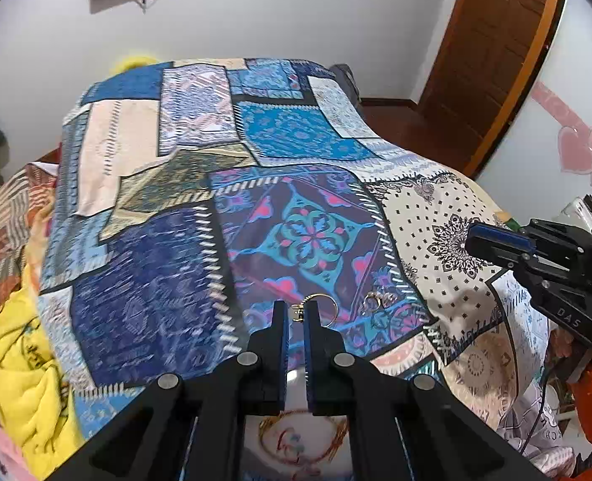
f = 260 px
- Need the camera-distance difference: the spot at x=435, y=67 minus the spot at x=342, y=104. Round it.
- around 86 centimeters
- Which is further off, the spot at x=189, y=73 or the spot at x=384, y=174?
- the spot at x=189, y=73
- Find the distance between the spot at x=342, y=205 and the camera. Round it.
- around 31 centimeters
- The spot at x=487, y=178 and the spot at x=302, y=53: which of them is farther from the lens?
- the spot at x=302, y=53
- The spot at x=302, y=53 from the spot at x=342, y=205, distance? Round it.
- around 141 centimeters
